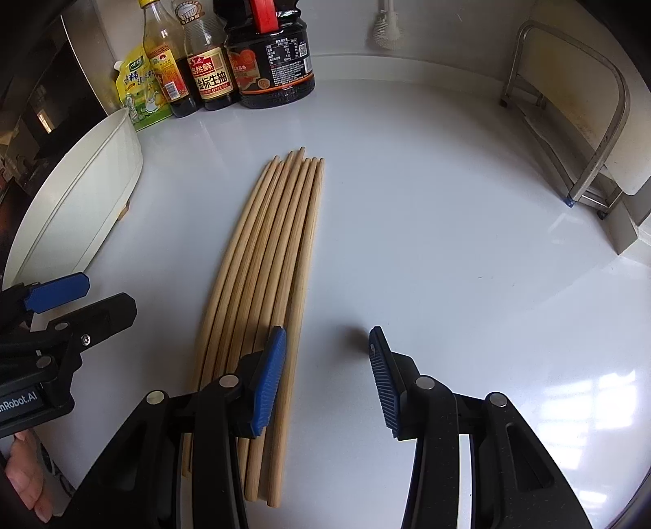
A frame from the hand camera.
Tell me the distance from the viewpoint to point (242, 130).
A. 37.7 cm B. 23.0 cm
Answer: B
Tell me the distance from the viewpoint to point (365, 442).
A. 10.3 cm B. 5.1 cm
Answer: A
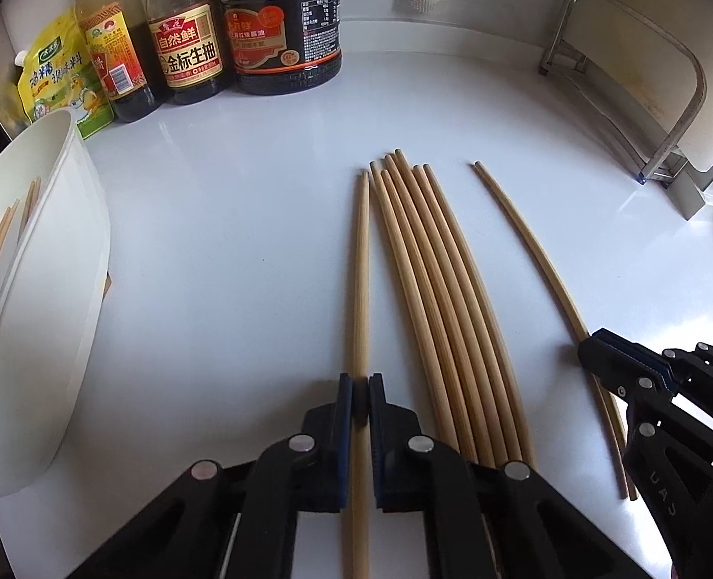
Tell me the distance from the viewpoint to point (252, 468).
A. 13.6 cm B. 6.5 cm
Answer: B
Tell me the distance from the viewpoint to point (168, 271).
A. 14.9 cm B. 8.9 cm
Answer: A
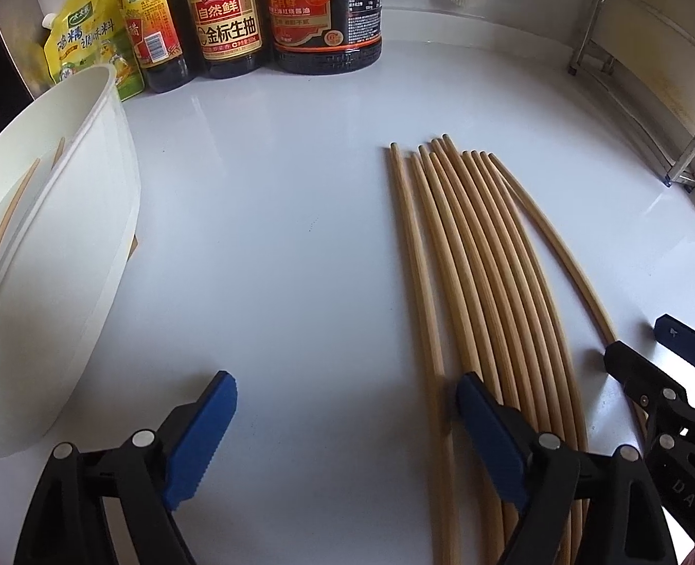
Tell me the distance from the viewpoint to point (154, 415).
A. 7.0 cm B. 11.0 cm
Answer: B
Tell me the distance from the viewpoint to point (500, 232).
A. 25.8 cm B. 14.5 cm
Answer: B
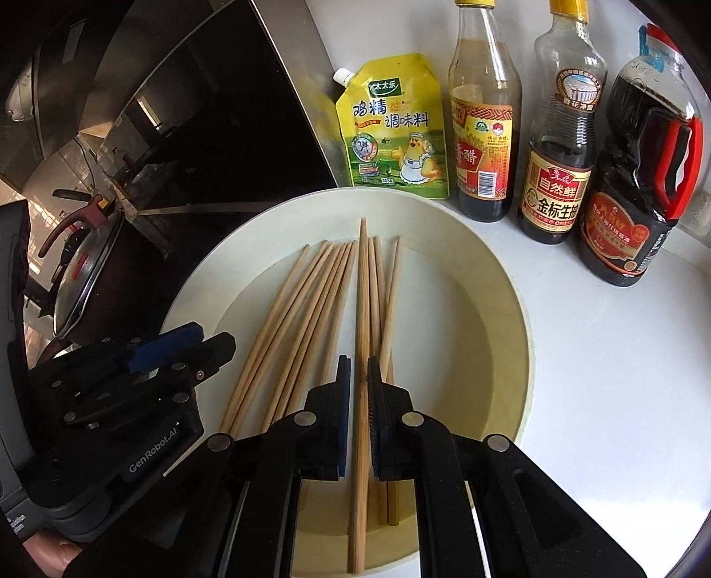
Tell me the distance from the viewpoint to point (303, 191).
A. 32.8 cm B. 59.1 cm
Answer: A
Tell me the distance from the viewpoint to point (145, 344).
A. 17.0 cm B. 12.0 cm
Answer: B
